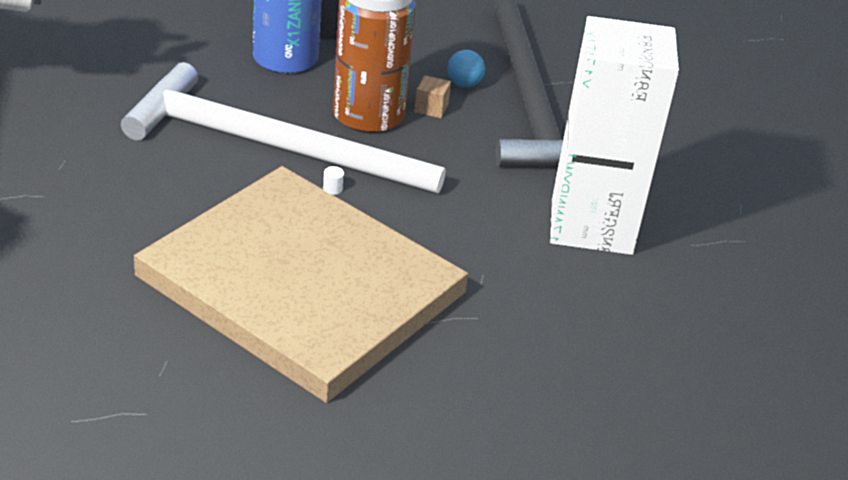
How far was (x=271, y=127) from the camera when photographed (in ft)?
4.188

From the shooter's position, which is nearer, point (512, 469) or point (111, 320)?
point (512, 469)

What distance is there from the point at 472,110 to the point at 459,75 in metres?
0.041

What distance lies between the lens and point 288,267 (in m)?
1.118

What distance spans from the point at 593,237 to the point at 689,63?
14.91 inches

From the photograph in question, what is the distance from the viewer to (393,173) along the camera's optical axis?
1251mm

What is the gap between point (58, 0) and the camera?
147.2cm

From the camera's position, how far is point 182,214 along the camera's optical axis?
119.8cm

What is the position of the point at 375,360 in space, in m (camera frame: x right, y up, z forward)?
(-0.039, -0.098, 1.067)

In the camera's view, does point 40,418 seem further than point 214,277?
No

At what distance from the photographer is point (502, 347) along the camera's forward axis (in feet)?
3.609

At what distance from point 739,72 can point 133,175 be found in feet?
2.265

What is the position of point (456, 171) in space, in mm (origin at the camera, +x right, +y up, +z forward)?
(32, 67, 1289)

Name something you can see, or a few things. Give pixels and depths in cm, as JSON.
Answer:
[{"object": "box", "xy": [302, 280], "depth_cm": 110.7}, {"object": "cap", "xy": [333, 180], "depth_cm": 123.1}]

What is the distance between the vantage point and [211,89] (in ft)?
4.465

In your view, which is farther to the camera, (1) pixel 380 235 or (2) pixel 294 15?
(2) pixel 294 15

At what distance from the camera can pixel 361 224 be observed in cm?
117.3

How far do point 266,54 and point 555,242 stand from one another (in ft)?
1.268
